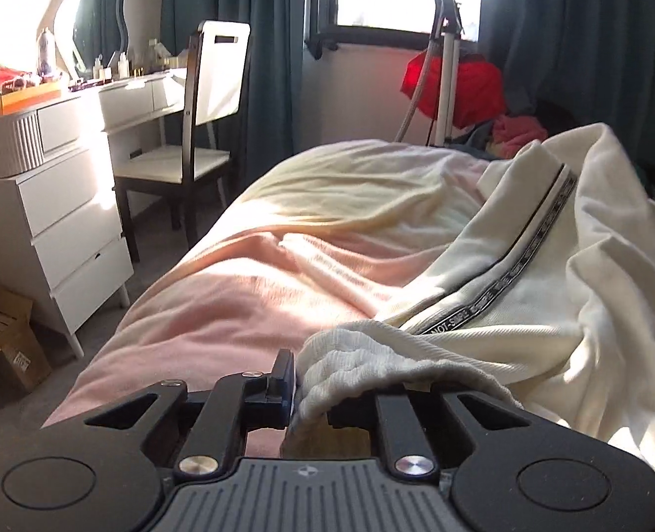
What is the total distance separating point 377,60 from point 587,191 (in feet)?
4.65

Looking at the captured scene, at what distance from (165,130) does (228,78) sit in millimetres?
677

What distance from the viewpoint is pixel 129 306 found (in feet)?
3.94

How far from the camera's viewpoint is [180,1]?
137.5 centimetres

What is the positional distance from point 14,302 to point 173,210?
0.99 metres

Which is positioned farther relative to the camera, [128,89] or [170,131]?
[170,131]

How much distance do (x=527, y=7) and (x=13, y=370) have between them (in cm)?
230.0

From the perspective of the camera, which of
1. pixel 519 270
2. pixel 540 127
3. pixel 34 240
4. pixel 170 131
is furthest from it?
pixel 170 131

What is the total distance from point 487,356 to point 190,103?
1104 millimetres

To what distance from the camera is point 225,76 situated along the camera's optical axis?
44.23 inches

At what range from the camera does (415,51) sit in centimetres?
143.8

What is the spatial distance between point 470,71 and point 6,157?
57.65 inches

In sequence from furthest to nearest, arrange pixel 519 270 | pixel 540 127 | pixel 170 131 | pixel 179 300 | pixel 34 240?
pixel 170 131 > pixel 540 127 > pixel 34 240 > pixel 519 270 > pixel 179 300

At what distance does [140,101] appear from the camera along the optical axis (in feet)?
3.37

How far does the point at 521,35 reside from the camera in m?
1.20

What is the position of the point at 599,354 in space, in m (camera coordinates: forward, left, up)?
(0.201, -0.191, -0.060)

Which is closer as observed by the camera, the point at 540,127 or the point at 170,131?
the point at 540,127

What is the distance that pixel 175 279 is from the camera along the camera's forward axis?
1.089ft

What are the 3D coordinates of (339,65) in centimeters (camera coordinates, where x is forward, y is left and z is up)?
(153.8, -6.7, 93.1)

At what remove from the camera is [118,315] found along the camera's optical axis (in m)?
1.15

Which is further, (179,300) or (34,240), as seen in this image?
(34,240)

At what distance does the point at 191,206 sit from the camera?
47.56 inches

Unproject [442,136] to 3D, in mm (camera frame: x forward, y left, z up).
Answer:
(1112, -377, 419)
